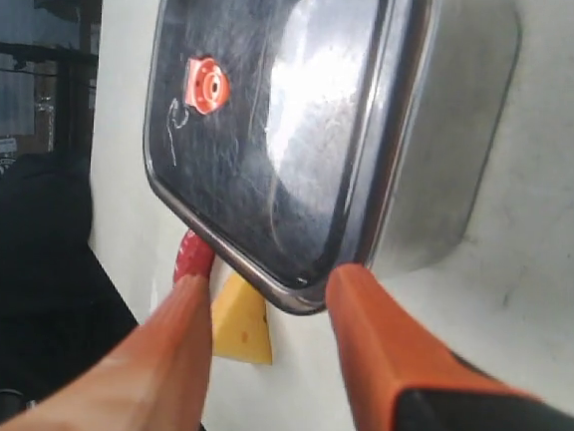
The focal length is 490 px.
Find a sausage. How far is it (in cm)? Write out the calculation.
Location: (189, 254)
Edge pixels: (176, 255), (211, 264)
Size in the image = √((211 - 176)² + (264 - 255)²) = 36 px
True size ≈ 3.0 cm
Depth = focal length · true size / size in the image = 490 · 3.0 / 36 = 40.8 cm
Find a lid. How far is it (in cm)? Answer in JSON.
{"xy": [282, 127], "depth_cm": 19.5}
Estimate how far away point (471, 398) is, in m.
0.066
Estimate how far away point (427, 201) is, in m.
0.178
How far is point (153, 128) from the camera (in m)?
0.313
